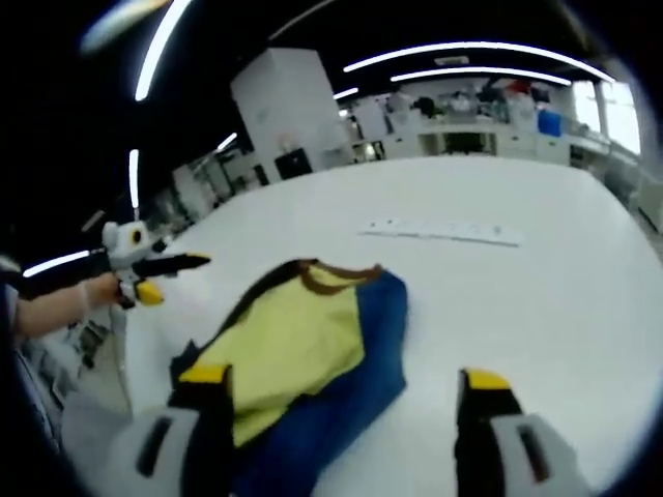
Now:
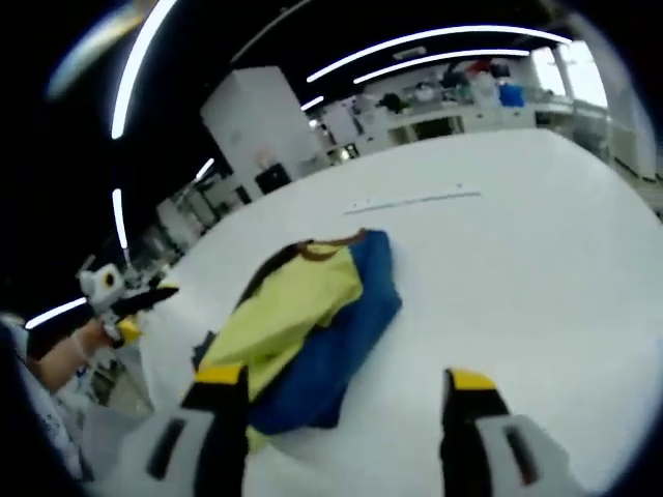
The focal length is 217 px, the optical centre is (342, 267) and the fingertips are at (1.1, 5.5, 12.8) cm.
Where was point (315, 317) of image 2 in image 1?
[302, 385]
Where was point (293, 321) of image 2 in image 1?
[278, 379]
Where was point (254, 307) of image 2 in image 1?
[237, 341]
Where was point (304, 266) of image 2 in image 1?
[302, 295]
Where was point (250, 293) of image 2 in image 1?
[235, 318]
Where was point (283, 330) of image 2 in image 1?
[266, 388]
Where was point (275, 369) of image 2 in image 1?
[257, 428]
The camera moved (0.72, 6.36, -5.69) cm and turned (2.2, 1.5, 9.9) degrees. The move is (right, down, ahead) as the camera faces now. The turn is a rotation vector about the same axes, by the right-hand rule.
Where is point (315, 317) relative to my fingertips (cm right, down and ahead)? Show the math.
In image 1: (302, 385)
Lens distortion: too large to triangulate
Estimated depth ≈ 21.8 cm
Right of the camera = (x − centre x) × depth / focal length = (315 − 342) × 21.8 / 217 = -2.7 cm
Down from the camera = (y − centre y) × depth / focal length = (317 − 267) × 21.8 / 217 = 5.0 cm
Offset = (right, down, depth) − fingertips = (-2.7, 5.0, 21.8) − (1.1, 5.5, 12.8) = (-3.8, -0.5, 9.0) cm
Between the fingers? no
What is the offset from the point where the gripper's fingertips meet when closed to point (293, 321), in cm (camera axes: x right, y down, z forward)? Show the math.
In image 1: (278, 379)
Lens distortion: too large to triangulate
Estimated depth ≈ 21.4 cm
Right of the camera ≈ -5.0 cm
Down from the camera ≈ 5.6 cm
Offset = (right, down, depth) − fingertips = (-5.0, 5.6, 21.4) − (1.1, 5.5, 12.8) = (-6.1, 0.1, 8.6) cm
Between the fingers? no
